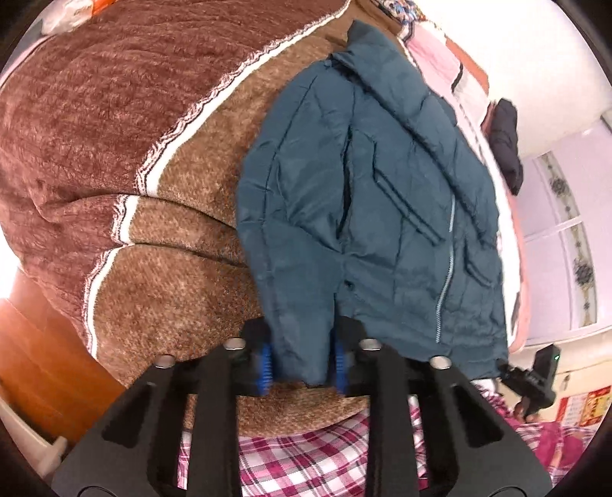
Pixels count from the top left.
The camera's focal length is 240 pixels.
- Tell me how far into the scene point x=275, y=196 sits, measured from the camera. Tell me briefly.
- That's 129 mm.
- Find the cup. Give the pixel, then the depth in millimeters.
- The camera can't see the cup from here.
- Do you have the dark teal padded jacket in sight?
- Yes.
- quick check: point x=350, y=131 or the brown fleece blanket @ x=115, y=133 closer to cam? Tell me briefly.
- It's the brown fleece blanket @ x=115, y=133.
